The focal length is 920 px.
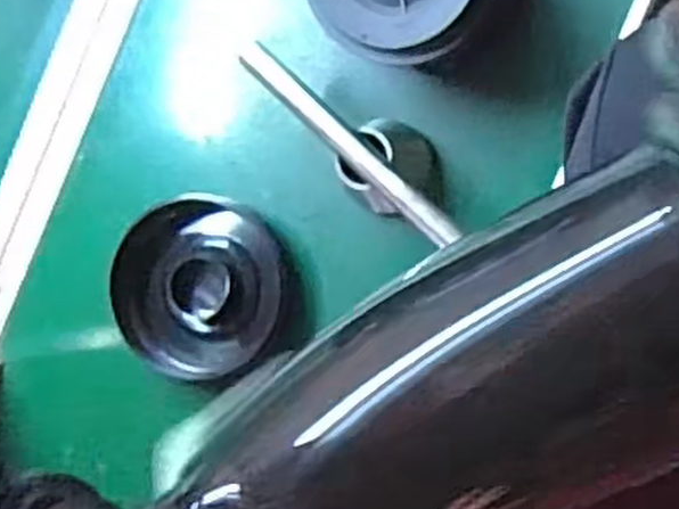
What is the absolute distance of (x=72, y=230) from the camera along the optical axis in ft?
2.32

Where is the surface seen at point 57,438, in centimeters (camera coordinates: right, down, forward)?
(-18.8, 12.9, 70.7)

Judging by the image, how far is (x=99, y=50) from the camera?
69.4cm

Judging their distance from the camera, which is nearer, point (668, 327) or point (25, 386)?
point (668, 327)

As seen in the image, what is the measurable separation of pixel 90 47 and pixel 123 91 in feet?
0.12

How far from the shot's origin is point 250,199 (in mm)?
671

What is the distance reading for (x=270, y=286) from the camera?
644mm

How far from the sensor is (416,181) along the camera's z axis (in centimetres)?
57.7

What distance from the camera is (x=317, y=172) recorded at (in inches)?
25.38

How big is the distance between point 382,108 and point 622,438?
380mm

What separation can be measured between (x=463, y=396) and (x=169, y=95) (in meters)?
0.44

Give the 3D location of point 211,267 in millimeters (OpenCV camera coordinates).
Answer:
(-81, 8, 660)

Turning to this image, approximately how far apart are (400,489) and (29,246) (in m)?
0.48

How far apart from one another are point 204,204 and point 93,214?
84 mm

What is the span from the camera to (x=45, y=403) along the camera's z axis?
2.337 feet

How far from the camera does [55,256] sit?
711mm

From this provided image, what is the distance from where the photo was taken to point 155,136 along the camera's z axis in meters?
0.69

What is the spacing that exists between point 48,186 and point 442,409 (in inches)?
18.90

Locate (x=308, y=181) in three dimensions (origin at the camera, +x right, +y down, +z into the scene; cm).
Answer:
(-1.7, -5.0, 64.5)
